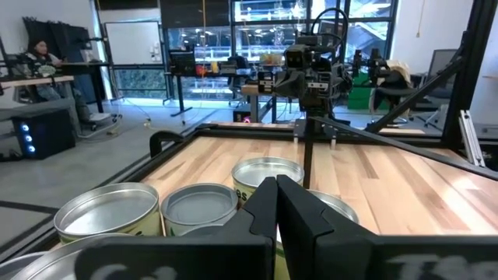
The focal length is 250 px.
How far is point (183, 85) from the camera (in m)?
4.953
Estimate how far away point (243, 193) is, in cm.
23.5
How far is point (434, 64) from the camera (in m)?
4.084
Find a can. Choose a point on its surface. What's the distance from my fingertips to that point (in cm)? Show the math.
Where the fingertips would meet: pixel (274, 186), depth ≈ 11.0 cm
Can: pixel (201, 204), depth ≈ 22.1 cm
Forward = object depth - fingertip depth = 22.1 - 11.0 = 11.1 cm
Right of the fingertips ≈ -5.4 cm
Down from the fingertips ≈ 3.6 cm
Distance = √(forward² + right² + down²) = √(11.1² + (-5.4)² + 3.6²) = 12.9 cm
